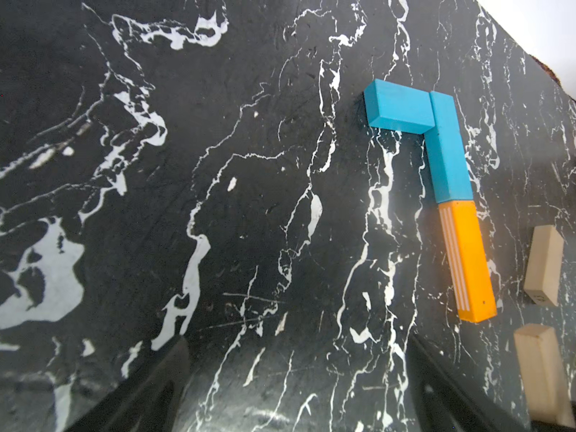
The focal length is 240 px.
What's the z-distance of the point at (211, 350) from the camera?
The point at (211, 350) sits about 12.3 cm away.
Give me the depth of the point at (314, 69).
The depth is 17.7 cm.
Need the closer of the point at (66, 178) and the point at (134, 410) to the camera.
The point at (134, 410), by the look of it.
